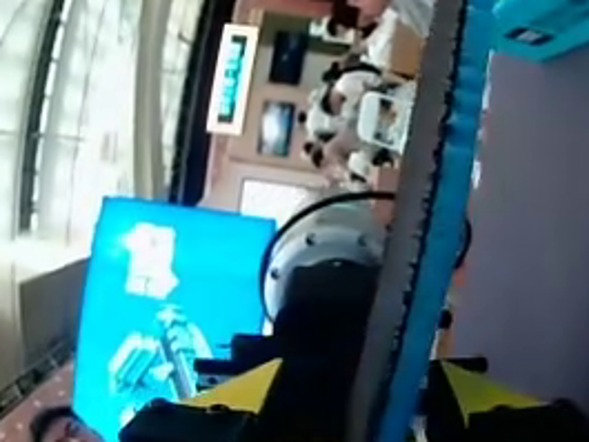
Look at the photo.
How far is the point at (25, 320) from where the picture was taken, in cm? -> 532.1 cm
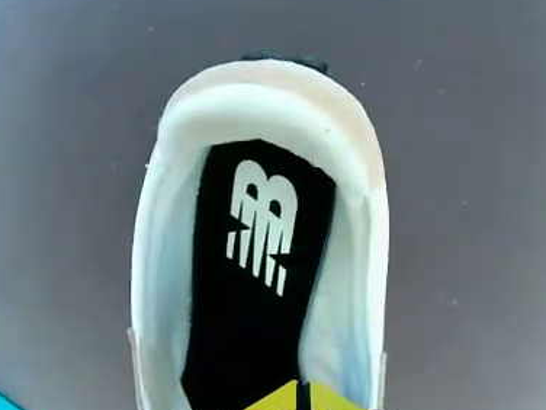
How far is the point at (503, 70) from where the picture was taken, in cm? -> 15.9 cm
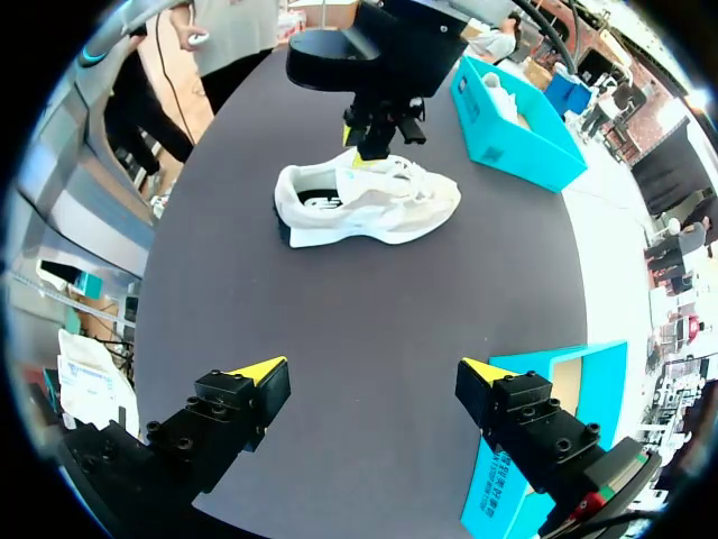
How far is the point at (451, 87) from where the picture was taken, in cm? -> 52.9 cm
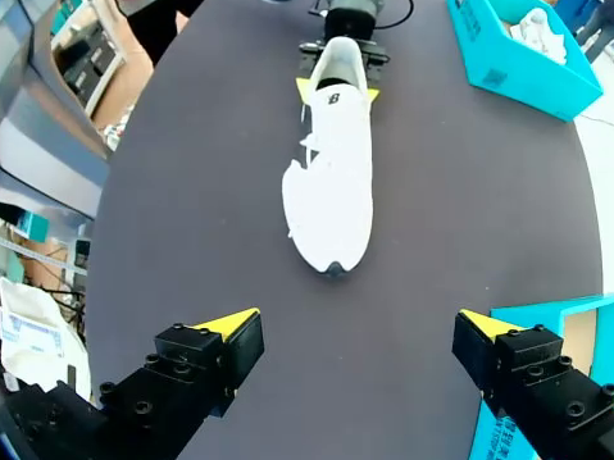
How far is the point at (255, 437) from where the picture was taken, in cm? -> 29.0 cm
